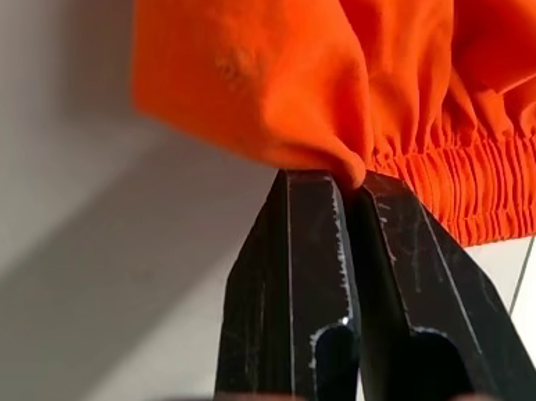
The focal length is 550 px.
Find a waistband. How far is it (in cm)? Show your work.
Pixel: (521, 186)
Edges: (482, 140), (496, 240)
Apparent size = √((496 - 482)² + (240 - 140)²) = 101 px
True size ≈ 2.2 cm
Distance = focal length × true size / apparent size = 550 × 2.2 / 101 = 12.0 cm
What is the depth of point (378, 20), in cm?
9.5
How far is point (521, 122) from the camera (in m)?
0.12
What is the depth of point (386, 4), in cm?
9.5
